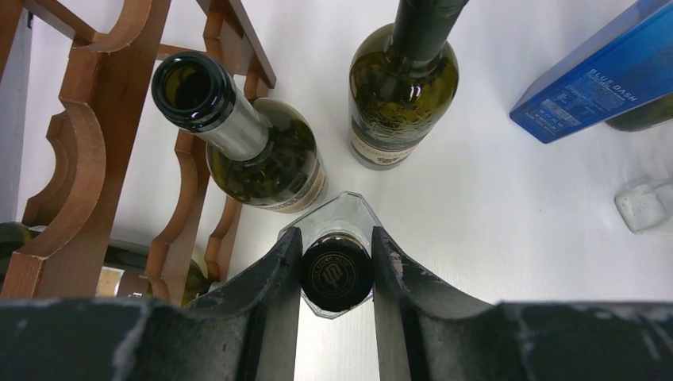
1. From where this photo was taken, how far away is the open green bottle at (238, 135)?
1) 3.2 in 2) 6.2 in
2) 6.2 in
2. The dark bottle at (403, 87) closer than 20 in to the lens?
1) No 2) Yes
2) Yes
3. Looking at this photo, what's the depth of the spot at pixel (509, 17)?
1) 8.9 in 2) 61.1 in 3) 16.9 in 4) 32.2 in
3) 16.9 in
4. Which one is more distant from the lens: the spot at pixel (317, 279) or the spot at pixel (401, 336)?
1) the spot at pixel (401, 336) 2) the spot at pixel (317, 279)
2) the spot at pixel (317, 279)
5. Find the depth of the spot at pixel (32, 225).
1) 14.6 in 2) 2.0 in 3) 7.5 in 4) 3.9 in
1) 14.6 in
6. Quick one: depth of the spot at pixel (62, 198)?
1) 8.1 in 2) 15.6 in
2) 15.6 in
